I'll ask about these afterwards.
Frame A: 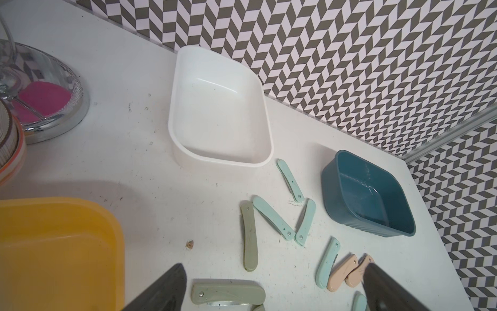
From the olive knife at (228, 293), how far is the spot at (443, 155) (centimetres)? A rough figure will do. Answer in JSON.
{"result_cm": 92}
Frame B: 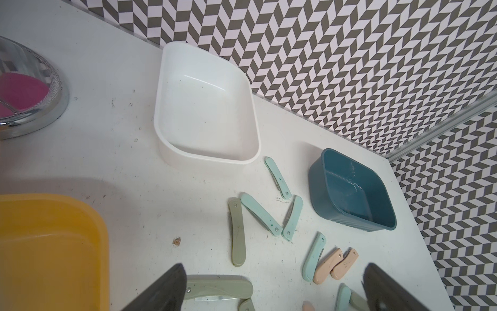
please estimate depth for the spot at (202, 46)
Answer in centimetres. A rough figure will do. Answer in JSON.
{"result_cm": 45}
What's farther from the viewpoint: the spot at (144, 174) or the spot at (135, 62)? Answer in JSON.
{"result": "spot at (135, 62)"}
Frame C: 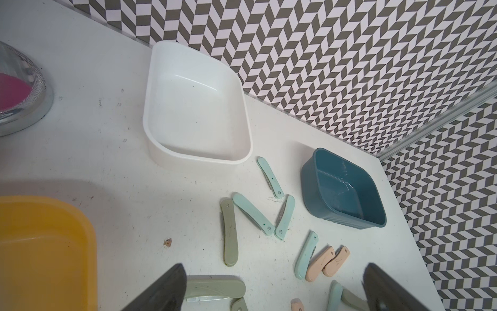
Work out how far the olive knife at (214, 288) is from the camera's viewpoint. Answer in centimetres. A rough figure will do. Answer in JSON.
{"result_cm": 24}
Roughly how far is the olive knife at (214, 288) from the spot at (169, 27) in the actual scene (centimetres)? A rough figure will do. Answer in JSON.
{"result_cm": 48}
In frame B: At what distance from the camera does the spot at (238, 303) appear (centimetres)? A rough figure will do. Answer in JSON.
{"result_cm": 24}
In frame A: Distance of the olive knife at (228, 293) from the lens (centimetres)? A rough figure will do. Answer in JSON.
{"result_cm": 23}
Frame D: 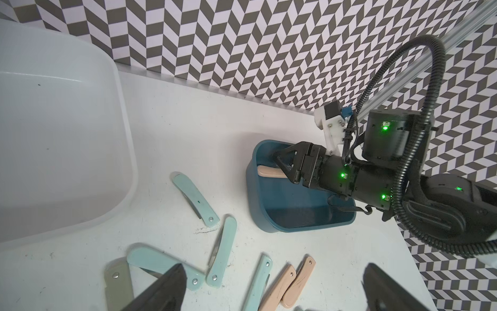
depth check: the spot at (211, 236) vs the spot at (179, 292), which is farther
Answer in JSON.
{"result": "spot at (211, 236)"}
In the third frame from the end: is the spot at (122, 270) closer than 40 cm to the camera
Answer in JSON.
{"result": true}
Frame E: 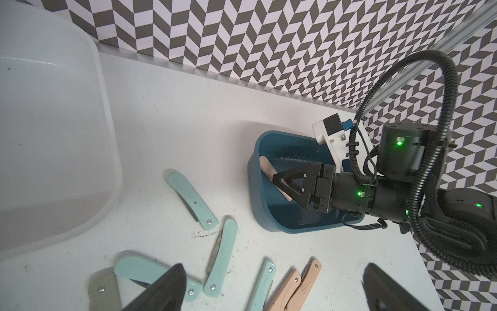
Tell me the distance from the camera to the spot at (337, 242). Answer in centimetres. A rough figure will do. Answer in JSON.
{"result_cm": 36}
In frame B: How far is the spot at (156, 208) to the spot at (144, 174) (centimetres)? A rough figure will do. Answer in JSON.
{"result_cm": 5}
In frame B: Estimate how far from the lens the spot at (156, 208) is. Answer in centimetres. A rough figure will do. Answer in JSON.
{"result_cm": 27}
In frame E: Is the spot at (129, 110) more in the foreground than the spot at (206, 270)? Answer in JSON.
{"result": false}
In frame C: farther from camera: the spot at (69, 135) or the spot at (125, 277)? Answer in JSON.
{"result": "spot at (69, 135)"}
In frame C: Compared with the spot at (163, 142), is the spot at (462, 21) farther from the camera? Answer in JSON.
{"result": true}
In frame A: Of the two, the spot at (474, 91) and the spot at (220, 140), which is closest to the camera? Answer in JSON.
{"result": "spot at (220, 140)"}
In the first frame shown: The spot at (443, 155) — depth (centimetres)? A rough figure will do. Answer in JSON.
{"result_cm": 64}
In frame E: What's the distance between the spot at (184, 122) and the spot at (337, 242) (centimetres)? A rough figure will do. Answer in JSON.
{"result_cm": 37}
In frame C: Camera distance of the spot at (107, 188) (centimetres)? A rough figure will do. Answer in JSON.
{"result_cm": 26}
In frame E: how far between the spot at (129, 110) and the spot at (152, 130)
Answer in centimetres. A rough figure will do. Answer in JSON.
{"result_cm": 4}
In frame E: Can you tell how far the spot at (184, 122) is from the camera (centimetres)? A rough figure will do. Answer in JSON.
{"result_cm": 33}
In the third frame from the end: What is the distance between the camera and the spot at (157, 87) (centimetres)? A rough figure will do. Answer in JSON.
{"result_cm": 37}
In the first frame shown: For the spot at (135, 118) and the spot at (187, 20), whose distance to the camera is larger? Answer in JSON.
{"result": "spot at (187, 20)"}
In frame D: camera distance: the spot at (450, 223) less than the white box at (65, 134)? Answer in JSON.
{"result": true}
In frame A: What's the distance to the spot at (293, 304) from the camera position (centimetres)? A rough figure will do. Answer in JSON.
{"result_cm": 26}
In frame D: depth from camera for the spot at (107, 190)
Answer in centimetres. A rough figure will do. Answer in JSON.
{"result_cm": 26}
